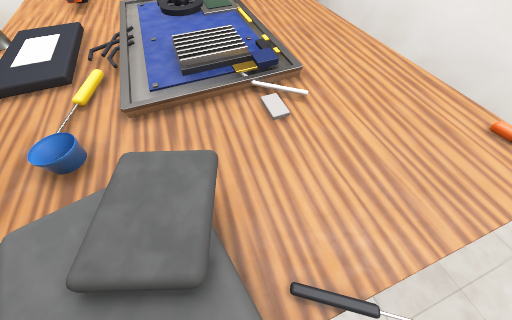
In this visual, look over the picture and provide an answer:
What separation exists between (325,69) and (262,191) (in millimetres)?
491

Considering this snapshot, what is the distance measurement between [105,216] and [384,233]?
1.506 feet

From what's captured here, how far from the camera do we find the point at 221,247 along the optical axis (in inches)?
12.33

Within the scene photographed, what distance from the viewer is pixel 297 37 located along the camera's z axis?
31.26 inches

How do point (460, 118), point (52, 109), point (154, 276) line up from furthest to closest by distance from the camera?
point (52, 109)
point (460, 118)
point (154, 276)

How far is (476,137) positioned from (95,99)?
1.018 meters

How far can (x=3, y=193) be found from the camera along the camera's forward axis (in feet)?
1.370

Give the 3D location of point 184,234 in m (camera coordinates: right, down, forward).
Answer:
(-0.099, 0.103, 0.278)

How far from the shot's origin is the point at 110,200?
12.14 inches

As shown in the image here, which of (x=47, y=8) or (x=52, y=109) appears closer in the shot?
(x=52, y=109)

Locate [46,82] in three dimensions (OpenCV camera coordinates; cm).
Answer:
(-62.8, -23.2, 60.3)

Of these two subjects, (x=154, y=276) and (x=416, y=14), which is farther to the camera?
(x=416, y=14)

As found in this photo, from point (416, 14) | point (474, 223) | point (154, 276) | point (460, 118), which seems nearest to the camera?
point (154, 276)

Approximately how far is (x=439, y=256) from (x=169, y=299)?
1.412 feet

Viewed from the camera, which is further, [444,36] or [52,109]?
[444,36]

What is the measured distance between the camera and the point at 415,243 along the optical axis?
352mm

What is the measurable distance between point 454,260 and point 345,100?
1.113 meters

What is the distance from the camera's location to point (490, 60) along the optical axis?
1047 millimetres

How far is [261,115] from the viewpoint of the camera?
0.542 meters

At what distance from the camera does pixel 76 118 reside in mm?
544

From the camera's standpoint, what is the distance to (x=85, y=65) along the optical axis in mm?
696

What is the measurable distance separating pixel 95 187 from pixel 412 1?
1925 mm

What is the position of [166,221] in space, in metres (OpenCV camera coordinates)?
(-0.128, 0.088, 0.289)
